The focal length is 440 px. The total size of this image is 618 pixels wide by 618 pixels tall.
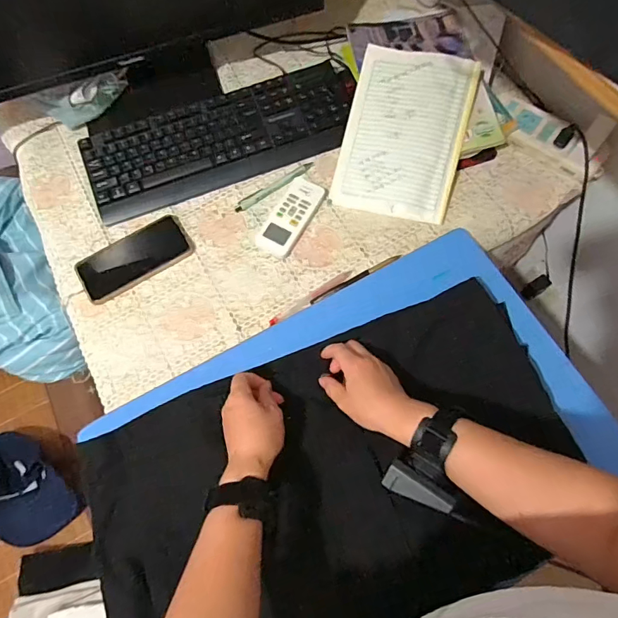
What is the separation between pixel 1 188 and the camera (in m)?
0.969

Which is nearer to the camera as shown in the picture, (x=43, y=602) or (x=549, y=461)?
(x=549, y=461)

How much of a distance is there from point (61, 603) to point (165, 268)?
0.621m

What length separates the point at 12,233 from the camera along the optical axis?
3.239 feet

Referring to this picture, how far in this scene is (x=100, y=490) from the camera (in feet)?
1.644

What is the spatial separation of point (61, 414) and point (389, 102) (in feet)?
2.925

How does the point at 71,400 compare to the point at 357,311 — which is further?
the point at 71,400

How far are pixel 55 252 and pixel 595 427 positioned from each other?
79.1 cm

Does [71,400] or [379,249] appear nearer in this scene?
[379,249]

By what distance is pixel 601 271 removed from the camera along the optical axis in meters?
0.823

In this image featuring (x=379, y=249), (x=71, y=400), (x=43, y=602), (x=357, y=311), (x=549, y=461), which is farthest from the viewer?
(x=71, y=400)

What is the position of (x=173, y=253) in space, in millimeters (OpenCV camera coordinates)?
(-206, -84, 666)

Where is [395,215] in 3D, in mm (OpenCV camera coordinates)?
(133, -143, 672)

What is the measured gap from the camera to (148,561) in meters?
0.477

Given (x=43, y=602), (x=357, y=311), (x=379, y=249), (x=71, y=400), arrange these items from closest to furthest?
(x=357, y=311) < (x=379, y=249) < (x=43, y=602) < (x=71, y=400)

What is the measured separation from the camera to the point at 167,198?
2.284 feet

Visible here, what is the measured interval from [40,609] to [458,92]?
108.9cm

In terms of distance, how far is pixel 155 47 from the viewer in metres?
0.729

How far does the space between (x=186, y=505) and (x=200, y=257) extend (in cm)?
34.3

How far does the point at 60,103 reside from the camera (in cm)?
71.8

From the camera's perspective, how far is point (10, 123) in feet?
2.521

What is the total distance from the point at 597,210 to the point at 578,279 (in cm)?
17.0

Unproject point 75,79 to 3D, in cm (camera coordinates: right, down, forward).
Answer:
(-38.4, -37.7, 72.1)
